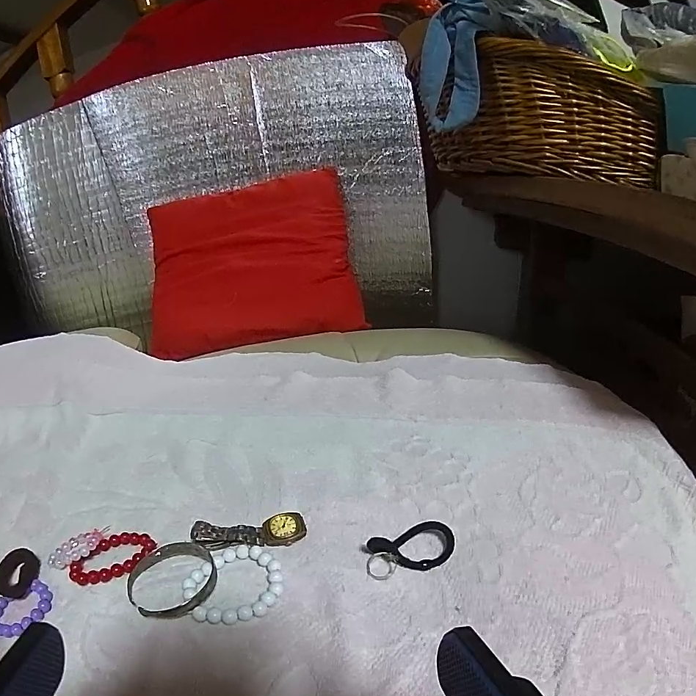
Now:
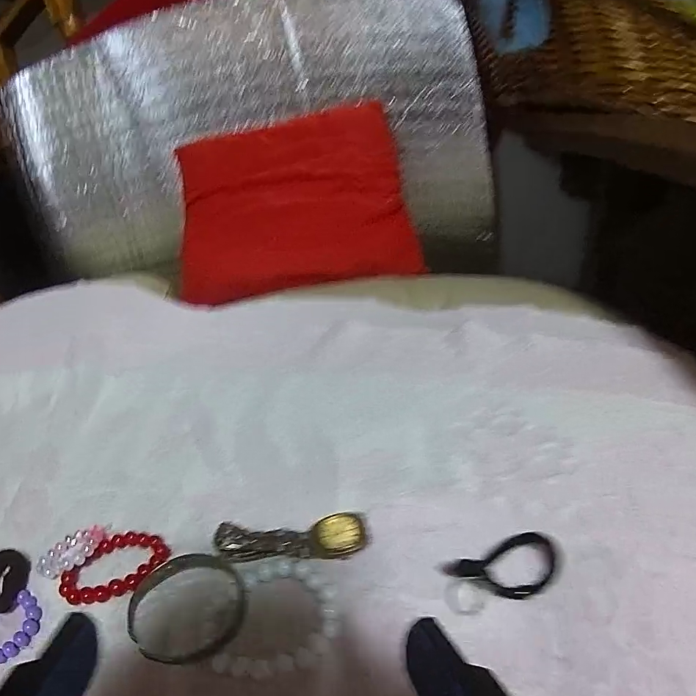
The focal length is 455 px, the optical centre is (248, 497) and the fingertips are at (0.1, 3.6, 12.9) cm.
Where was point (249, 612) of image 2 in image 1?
[218, 581]
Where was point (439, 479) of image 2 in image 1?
[361, 489]
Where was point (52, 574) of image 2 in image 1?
[62, 565]
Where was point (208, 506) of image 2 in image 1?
[185, 513]
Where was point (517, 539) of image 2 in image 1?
[421, 528]
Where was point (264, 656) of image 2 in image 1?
[231, 608]
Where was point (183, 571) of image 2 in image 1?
[168, 557]
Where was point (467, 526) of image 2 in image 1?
[381, 521]
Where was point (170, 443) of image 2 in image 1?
[151, 468]
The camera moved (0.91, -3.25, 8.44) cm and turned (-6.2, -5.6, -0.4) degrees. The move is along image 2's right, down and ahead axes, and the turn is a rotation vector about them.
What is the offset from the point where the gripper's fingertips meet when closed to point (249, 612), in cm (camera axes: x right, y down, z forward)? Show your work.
In image 1: (218, 581)
Lens distortion: small
Without the rotation = (218, 581) rotated by (6.2, 5.6, 0.4) degrees = (262, 531)
Shift in y = 531 - 612 = -81 px
Pixels from centre = 531 - 497 = 34 px
Depth = (focal length * move down - pixels from centre * move ahead) / shift = (455 * (-3.25) - 34 * 8.44) / (-81) = (-1478.75 - 286.96) / (-81) = -1765.71 / (-81) = 21.8 cm
Right of the camera ~ 0.0 cm
Down from the camera ~ 5.7 cm
From the fingertips = (right, down, depth) - fingertips = (0.0, 5.7, 21.8) - (0.1, 3.6, 12.9) = (-0.1, 2.1, 8.9) cm
Between the fingers? no
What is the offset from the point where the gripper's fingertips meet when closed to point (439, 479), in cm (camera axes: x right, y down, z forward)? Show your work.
In image 1: (361, 489)
Lens distortion: small
Without the rotation = (361, 489) rotated by (6.2, 5.6, 0.4) degrees = (411, 439)
Shift in y = 439 - 479 = -40 px
Pixels from centre = 439 - 497 = -58 px
Depth = (focal length * move down - pixels from centre * move ahead) / shift = (455 * (-3.25) - (-58) * 8.44) / (-40) = (-1478.75 - (-489.52)) / (-40) = -989.23 / (-40) = 24.7 cm
Right of the camera ~ 11.1 cm
Down from the camera ~ -1.1 cm
From the fingertips = (right, down, depth) - fingertips = (11.1, -1.1, 24.7) - (0.1, 3.6, 12.9) = (11.0, -4.7, 11.8) cm
Between the fingers? no
